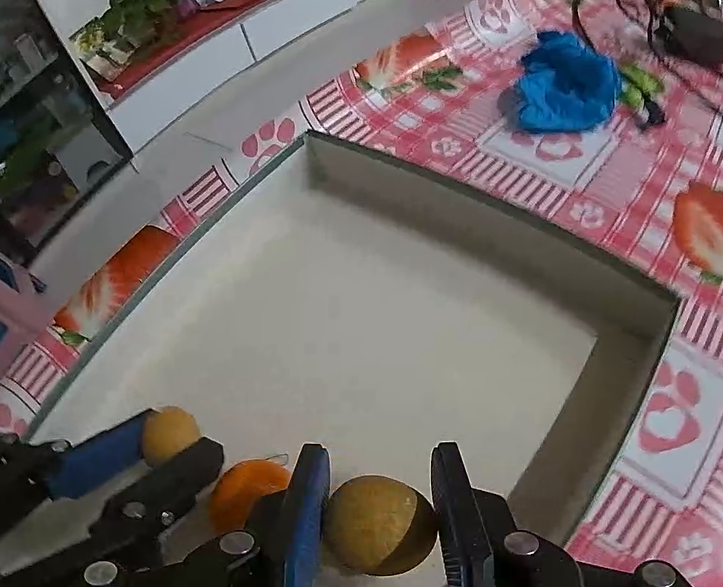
Question: How far from the point at column 442, row 256 is the point at column 491, row 559? I need it in cm. Tell me briefly.
Answer: Somewhere around 16.2 centimeters.

Question: Does the point at column 491, row 559 appear closer to the camera than the point at column 76, row 263 in this picture? Reply YES or NO.
Answer: YES

Question: How far back from the lens is the point at column 440, row 485? I need it in cm. Tell me briefly.
Answer: Close to 9.9 centimeters.

Question: Of the point at column 480, row 522 and the point at column 442, row 256, is the latter farther from the camera? Reply YES or NO.
Answer: YES

Question: how far is the point at column 70, row 145 from the point at column 366, row 71 in real life
I need it in cm. Tell me briefly.
Answer: About 127.7 centimeters.

